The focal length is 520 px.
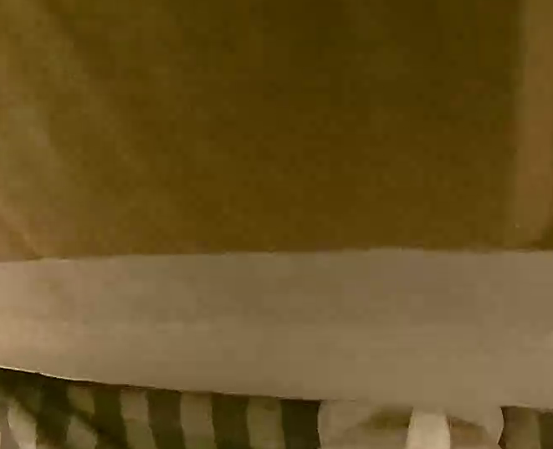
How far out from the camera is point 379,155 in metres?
0.046

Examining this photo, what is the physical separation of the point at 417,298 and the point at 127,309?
1.73 inches

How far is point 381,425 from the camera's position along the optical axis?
8.5cm

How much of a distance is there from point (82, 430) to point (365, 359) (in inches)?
3.76

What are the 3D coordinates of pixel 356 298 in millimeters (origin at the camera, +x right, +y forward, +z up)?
(10, 63, -9)

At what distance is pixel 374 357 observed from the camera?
7.2 centimetres

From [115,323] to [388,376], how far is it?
1.77 inches

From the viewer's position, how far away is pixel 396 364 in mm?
73

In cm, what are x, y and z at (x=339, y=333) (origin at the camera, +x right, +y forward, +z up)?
(0.9, 6.9, -1.5)

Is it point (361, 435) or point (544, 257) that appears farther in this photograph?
point (361, 435)

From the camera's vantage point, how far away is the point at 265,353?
0.256 ft

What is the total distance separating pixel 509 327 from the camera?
6.0 centimetres

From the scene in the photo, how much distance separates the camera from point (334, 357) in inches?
2.93

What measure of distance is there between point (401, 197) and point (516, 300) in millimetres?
21

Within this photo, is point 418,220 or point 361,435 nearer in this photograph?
point 418,220

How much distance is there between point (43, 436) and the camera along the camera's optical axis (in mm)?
125

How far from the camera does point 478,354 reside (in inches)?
2.60

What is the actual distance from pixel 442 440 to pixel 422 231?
4.7 cm

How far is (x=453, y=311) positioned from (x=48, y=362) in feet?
0.281

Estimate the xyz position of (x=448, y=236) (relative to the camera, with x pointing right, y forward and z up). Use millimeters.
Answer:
(17, 51, -1)
